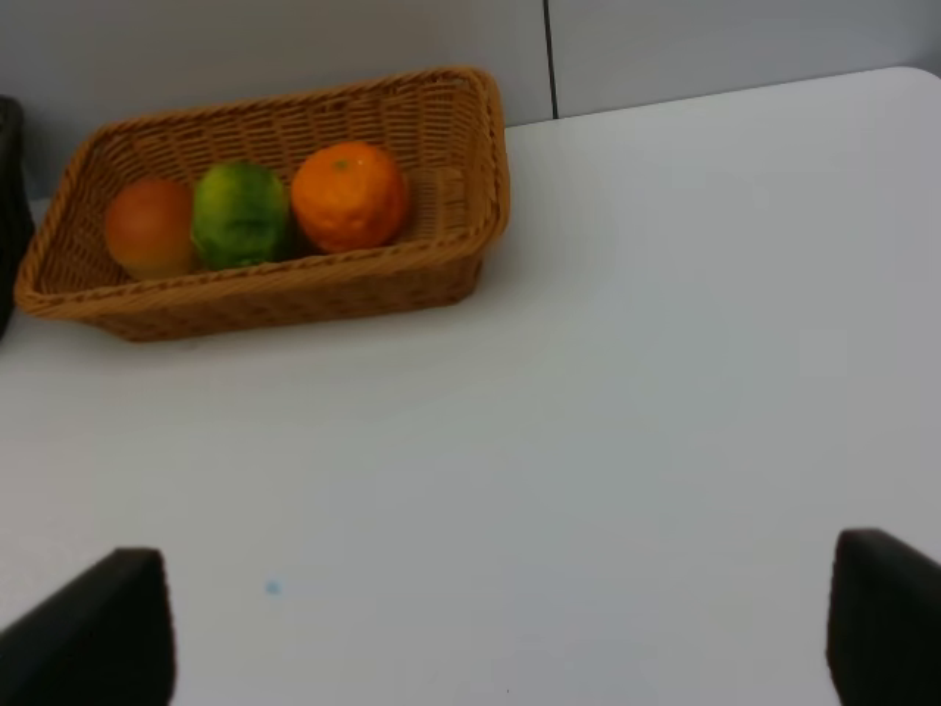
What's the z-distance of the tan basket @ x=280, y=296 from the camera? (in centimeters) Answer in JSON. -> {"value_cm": 51.3}
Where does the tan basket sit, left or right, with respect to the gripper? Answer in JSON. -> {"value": "left"}
